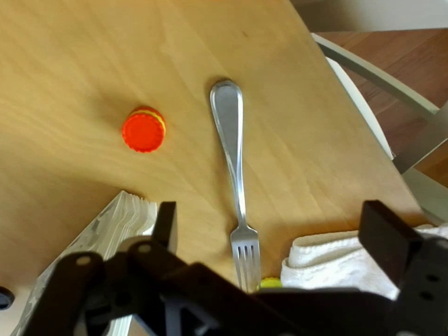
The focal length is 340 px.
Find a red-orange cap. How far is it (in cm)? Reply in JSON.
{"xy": [144, 130], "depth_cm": 26.0}
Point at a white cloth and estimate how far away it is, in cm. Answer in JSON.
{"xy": [335, 266], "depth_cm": 31.9}
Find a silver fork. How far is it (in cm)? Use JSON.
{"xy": [234, 140], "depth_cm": 27.3}
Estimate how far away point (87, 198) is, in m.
0.310
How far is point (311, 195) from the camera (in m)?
0.306
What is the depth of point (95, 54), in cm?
24.7
